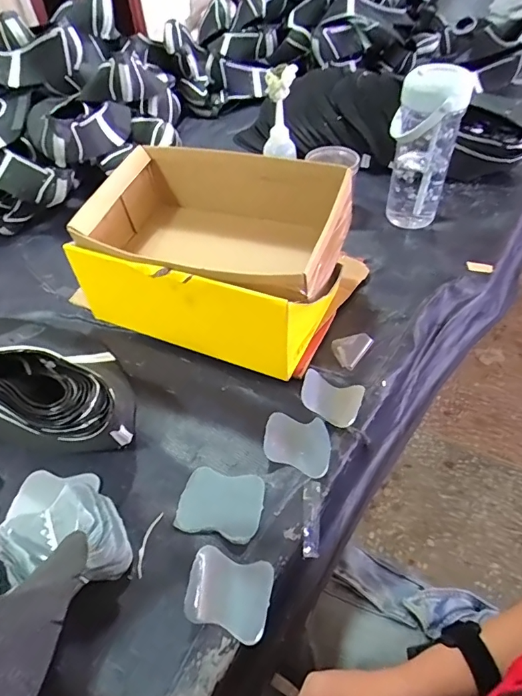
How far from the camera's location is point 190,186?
24.65 inches

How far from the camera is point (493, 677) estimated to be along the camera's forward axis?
1.152 feet

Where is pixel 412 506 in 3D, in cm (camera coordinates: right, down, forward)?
(39.2, 41.1, 114.7)

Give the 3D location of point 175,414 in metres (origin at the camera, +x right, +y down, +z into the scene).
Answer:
(-0.095, 0.074, 0.494)

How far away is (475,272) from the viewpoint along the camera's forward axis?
62.3cm

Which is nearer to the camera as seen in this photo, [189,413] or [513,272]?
[189,413]

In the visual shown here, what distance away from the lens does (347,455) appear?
459 millimetres

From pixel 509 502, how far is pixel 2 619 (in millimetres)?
1261

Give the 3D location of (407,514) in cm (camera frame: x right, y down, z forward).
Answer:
(37.6, 42.5, 113.7)

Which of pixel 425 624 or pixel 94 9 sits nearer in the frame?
pixel 425 624

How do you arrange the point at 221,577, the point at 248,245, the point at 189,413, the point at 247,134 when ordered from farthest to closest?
1. the point at 247,134
2. the point at 248,245
3. the point at 189,413
4. the point at 221,577

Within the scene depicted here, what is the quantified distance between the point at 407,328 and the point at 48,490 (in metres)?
0.440

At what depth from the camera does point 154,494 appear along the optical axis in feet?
1.446

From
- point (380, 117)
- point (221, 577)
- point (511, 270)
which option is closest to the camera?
point (221, 577)

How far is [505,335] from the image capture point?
4.929ft

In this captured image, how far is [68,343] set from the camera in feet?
1.818

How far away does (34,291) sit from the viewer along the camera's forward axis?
2.091 feet

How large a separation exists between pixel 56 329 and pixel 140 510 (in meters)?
0.284

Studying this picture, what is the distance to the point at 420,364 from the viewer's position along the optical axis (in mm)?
583

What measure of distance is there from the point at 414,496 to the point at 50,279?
1.008 meters

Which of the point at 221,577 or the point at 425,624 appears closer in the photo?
the point at 221,577

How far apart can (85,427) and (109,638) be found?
0.575 feet

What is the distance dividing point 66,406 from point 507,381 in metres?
1.374
